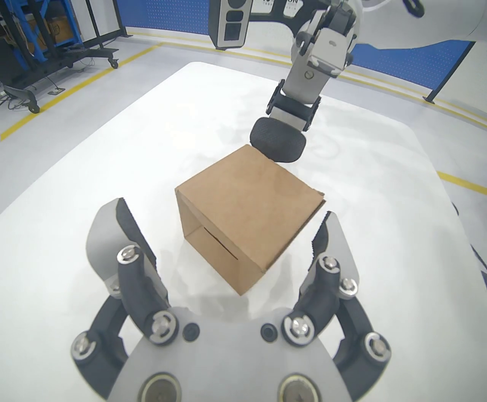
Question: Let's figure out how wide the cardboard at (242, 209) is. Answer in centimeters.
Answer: 10.7 centimeters

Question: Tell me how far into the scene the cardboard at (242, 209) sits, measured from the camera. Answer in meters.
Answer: 0.121 meters

